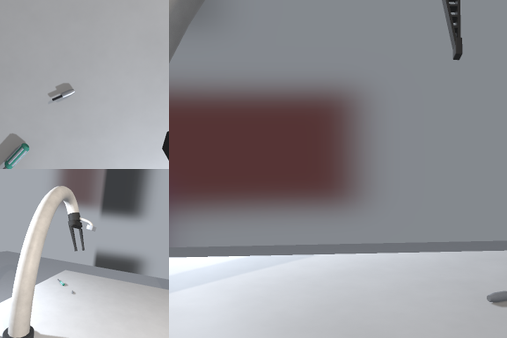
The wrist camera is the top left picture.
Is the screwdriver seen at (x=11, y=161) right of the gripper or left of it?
From what I can see, left.

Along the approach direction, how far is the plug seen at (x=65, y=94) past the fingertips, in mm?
Around 211 mm forward.

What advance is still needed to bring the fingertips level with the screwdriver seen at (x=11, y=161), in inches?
That'd be 6.4 in.

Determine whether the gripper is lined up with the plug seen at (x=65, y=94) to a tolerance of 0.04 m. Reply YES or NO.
NO

